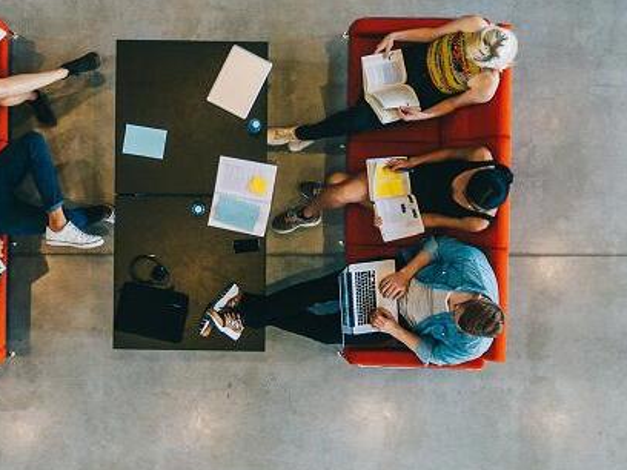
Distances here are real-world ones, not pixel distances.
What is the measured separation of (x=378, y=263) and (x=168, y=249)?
106 cm

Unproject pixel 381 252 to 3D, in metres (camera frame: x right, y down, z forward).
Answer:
(0.36, 0.10, 3.57)

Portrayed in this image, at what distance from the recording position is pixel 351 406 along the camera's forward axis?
3834 mm

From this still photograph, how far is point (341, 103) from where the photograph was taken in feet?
12.8

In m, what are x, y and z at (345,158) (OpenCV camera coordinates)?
(0.18, -0.44, 3.86)

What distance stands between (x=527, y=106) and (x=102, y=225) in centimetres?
260

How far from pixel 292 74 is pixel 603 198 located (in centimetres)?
197

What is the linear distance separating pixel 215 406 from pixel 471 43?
2.36 m

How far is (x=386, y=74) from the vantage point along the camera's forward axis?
11.1 feet

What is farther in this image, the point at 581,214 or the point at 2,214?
the point at 581,214

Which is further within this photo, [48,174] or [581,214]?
[581,214]

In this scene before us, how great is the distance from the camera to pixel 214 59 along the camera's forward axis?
3.22 m

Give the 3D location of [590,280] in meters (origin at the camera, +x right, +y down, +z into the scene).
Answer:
(1.62, 0.27, 4.04)

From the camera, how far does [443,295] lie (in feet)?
9.92

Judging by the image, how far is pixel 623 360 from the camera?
13.3 ft

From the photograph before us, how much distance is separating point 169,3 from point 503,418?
312cm

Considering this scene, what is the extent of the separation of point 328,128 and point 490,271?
44.5 inches

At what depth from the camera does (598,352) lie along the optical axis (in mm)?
4030

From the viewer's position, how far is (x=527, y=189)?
4.02m

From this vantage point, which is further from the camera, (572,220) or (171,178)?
(572,220)

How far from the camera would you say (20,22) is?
3.65 m
